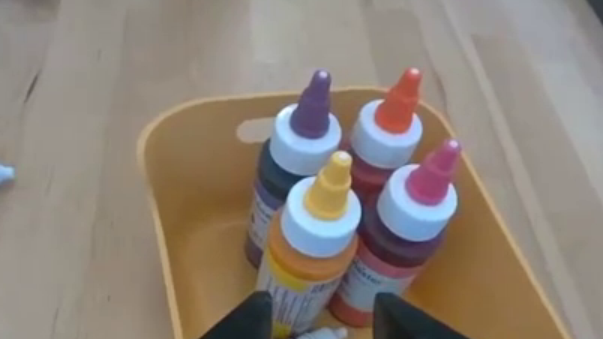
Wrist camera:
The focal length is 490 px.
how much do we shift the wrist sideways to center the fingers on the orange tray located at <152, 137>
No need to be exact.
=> Taken left-right from the claw, the orange tray located at <152, 137> is located 0.06 metres left.
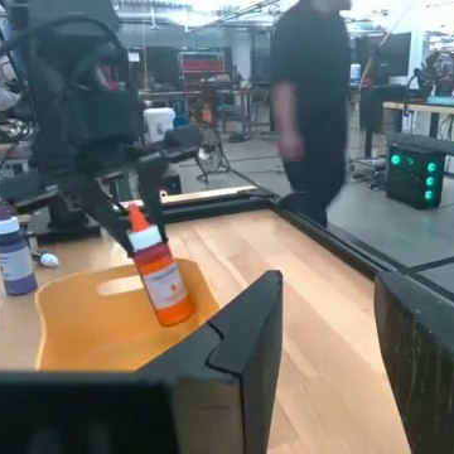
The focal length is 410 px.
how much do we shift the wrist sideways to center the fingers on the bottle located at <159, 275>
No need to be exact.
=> Taken left-right from the claw, the bottle located at <159, 275> is located 0.13 metres left.
